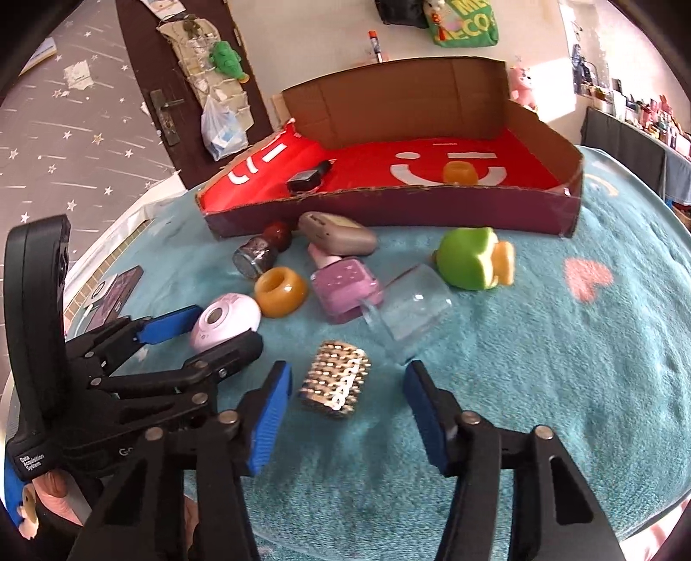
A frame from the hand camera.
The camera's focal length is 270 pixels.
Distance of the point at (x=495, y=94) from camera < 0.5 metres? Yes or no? Yes
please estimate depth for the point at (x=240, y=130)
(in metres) 0.899 metres
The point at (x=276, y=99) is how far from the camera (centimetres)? 33.5 centimetres
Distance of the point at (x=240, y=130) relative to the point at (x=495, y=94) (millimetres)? 1024 millimetres
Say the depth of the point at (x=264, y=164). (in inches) 13.2 inches
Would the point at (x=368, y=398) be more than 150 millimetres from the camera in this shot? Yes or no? No
